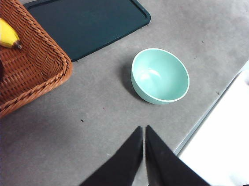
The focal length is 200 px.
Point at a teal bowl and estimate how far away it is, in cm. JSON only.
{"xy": [159, 75], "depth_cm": 44.9}
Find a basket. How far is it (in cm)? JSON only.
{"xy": [33, 66], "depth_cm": 35.4}
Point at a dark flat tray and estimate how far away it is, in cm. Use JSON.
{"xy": [88, 18], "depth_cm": 45.8}
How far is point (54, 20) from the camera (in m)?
0.422
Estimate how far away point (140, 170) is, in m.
0.341
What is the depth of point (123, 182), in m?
0.069
